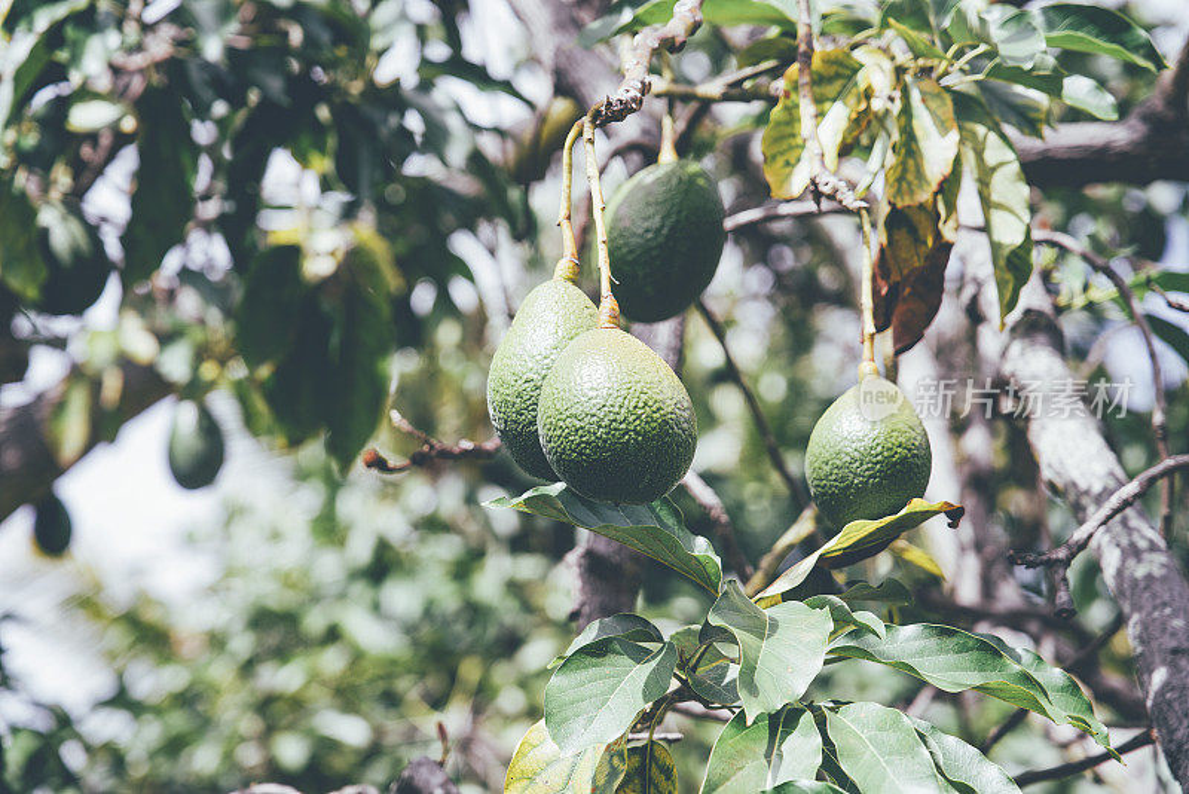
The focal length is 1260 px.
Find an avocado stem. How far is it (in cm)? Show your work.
Position in the image: (601, 228)
Edge pixels: (586, 115), (610, 326)
Size in pixels = √((610 - 586)² + (326 - 115)²) = 212 px
True size ≈ 9.5 cm
Distance = focal length · true size / size in pixels = 1260 · 9.5 / 212 = 56.5 cm
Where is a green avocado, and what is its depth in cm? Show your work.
Position in the image: (532, 366)
Edge pixels: (509, 452), (559, 278)
Size in pixels = √((559 - 509)² + (452 - 278)²) = 181 px
True size ≈ 8.5 cm
Distance = focal length · true size / size in pixels = 1260 · 8.5 / 181 = 59.2 cm
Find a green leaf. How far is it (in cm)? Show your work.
Position in the image: (978, 671)
Edge pixels: (850, 635), (1103, 727)
Size in pixels = √((1103 - 850)² + (727 - 635)²) = 269 px
True size ≈ 11.4 cm
Distance = focal length · true size / size in pixels = 1260 · 11.4 / 269 = 53.4 cm
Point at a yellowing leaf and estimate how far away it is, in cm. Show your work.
Position in the image: (830, 121)
Edge pixels: (772, 194), (849, 52)
Size in pixels = √((849 - 772)² + (194 - 52)²) = 162 px
True size ≈ 8.6 cm
Distance = focal length · true size / size in pixels = 1260 · 8.6 / 162 = 66.9 cm
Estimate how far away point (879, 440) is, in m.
0.60
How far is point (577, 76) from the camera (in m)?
0.97
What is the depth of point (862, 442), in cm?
60.4
